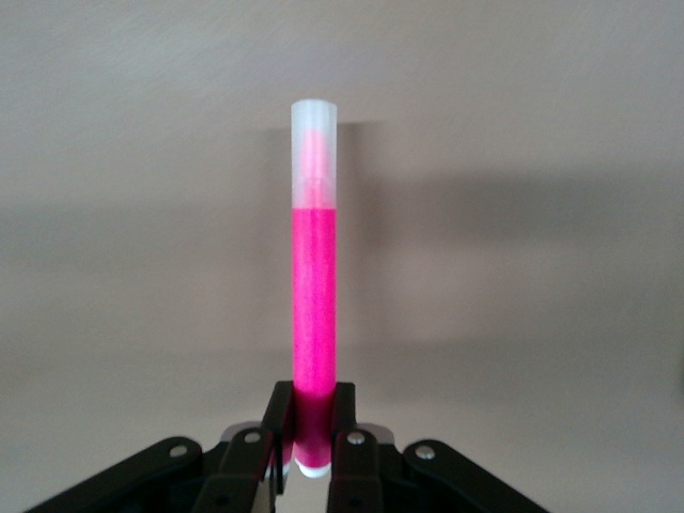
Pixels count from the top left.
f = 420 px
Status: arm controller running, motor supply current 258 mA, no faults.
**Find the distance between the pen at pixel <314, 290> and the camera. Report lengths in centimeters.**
13.8 cm.

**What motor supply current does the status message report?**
The reported motor supply current is 258 mA.

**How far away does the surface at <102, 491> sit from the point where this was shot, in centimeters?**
9.6 cm.

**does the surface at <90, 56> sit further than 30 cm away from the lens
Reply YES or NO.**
NO.

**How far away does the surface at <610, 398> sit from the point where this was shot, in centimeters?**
19.9 cm.

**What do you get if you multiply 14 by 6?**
84

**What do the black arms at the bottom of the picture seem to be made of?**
They look like they are made of black plastic or coated metal, with metal screws.

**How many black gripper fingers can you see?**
Two fingers

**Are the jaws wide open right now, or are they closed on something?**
Closed on something

